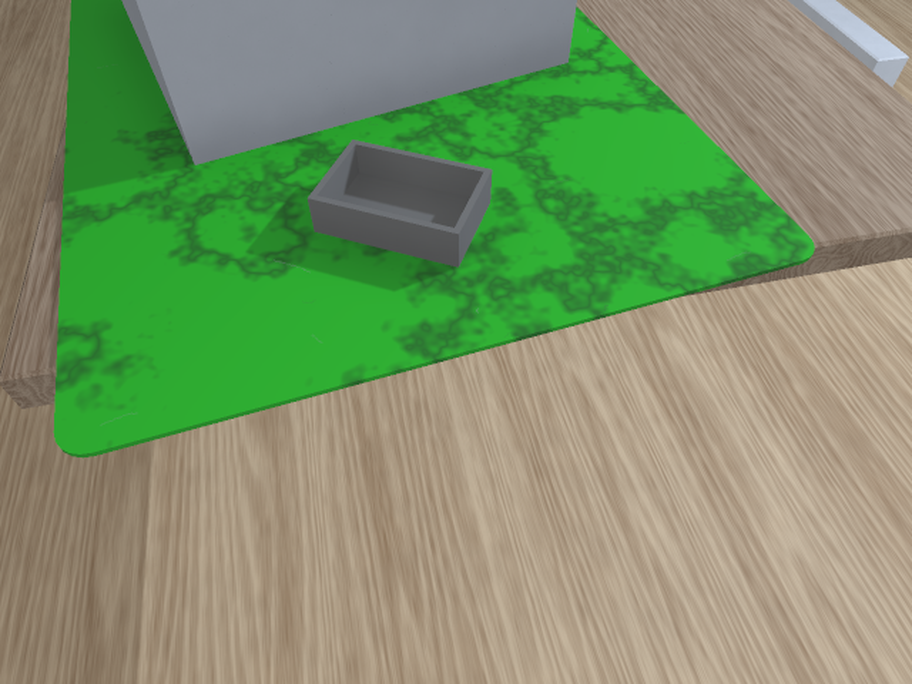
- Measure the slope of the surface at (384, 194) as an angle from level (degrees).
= 0
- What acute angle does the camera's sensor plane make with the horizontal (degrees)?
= 39
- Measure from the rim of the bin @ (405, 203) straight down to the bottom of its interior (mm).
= 20
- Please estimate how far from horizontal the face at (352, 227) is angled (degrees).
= 90
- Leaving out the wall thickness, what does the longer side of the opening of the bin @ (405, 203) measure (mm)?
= 78
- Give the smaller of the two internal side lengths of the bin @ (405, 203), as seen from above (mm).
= 50
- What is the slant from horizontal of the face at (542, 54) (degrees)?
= 90
